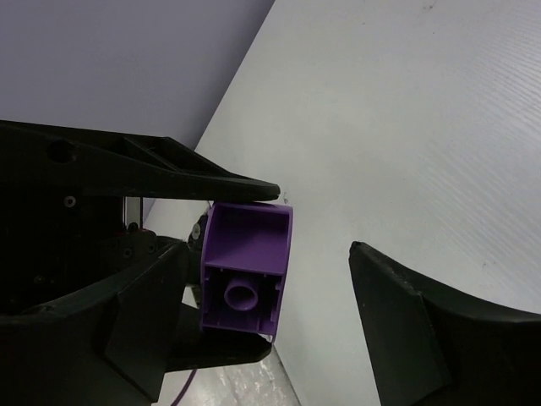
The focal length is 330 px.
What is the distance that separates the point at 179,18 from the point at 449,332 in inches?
24.12

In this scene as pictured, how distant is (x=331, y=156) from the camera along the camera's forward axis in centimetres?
41.0

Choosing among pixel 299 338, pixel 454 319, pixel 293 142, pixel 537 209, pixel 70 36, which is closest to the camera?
pixel 454 319

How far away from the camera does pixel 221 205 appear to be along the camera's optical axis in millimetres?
132

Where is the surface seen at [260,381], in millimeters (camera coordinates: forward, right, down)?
(438, -9, 238)

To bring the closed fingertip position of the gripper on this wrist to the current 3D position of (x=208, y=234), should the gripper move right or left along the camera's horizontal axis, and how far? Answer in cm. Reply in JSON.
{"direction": "left", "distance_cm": 2.2}

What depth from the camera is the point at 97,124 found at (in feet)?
2.002

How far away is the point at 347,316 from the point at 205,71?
50.1 cm

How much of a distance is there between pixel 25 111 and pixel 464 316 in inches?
26.52

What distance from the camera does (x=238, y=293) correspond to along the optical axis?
133 millimetres

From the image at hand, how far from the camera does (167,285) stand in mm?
121

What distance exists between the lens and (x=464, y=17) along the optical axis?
313 mm

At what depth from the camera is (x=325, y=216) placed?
402mm

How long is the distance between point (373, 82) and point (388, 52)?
0.036 meters

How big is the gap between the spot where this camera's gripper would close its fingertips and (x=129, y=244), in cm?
7.5

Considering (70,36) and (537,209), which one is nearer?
(537,209)

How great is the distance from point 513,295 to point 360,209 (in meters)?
0.157

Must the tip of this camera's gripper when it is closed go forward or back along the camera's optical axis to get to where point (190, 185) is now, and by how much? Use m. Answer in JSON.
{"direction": "back", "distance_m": 0.021}

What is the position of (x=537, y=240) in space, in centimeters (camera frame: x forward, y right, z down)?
(24.7, 20.2, 2.9)

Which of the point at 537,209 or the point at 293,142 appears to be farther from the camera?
the point at 293,142

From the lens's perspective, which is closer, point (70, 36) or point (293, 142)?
point (293, 142)

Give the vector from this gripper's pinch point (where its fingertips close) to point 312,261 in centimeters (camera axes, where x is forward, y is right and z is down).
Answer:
(25.7, 5.4, 5.2)

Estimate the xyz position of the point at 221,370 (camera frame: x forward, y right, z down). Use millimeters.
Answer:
(505, -71, 258)

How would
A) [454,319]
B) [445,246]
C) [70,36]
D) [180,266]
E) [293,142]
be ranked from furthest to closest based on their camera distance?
[70,36] → [293,142] → [445,246] → [180,266] → [454,319]

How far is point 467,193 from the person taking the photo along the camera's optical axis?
0.943 feet

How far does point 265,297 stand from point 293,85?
0.406m

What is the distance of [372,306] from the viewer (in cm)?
11.5
